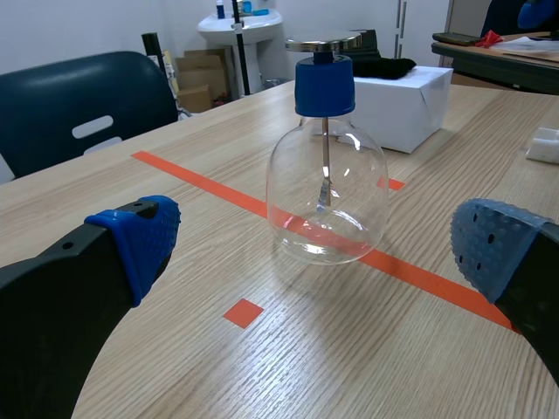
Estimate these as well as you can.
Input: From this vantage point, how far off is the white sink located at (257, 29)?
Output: 206.8 centimeters
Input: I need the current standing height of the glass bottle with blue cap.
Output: 15.4 centimeters
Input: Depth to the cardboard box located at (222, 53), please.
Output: 233.1 centimeters
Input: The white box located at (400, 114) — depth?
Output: 39.7 centimeters
